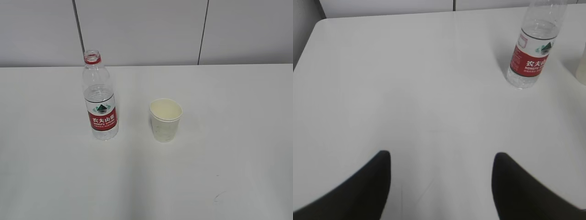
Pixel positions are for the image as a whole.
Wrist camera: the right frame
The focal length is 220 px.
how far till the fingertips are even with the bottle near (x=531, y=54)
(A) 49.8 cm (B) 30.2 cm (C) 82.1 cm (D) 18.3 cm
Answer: (B)
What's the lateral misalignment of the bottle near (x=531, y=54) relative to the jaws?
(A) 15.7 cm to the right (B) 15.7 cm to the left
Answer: (A)
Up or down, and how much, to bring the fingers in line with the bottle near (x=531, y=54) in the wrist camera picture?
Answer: 0.8 cm up
